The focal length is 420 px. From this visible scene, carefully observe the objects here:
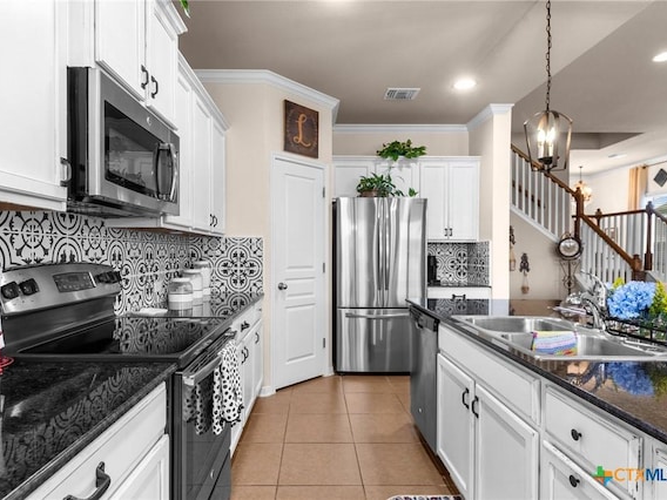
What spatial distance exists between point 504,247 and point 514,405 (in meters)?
3.33

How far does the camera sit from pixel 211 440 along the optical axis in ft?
5.43

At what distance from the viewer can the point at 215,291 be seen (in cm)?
358

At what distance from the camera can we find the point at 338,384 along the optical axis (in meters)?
3.94

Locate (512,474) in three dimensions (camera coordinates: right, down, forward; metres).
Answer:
(0.63, 0.80, 1.50)

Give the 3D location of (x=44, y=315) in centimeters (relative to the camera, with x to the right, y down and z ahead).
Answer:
(-108, 24, 150)

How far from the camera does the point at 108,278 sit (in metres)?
1.98

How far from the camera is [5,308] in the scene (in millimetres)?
1306

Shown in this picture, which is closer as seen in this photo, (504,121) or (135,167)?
(135,167)

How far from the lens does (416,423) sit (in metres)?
2.89

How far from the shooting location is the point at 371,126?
5030mm

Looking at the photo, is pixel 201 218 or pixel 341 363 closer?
pixel 201 218

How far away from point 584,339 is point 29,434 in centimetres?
191

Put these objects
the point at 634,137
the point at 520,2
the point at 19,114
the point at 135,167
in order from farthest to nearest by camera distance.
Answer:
the point at 634,137
the point at 520,2
the point at 135,167
the point at 19,114

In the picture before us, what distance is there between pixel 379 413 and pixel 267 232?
173 centimetres

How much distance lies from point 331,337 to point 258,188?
67.7 inches

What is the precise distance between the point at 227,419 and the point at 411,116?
4.00 metres

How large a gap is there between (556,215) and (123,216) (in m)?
5.36

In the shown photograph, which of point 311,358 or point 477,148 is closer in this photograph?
point 311,358

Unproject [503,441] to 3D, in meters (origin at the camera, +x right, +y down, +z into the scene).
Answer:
(0.63, 0.72, 1.58)

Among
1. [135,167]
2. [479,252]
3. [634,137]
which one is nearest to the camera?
[135,167]

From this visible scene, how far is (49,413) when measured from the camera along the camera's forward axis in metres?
0.84

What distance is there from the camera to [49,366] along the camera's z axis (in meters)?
1.19
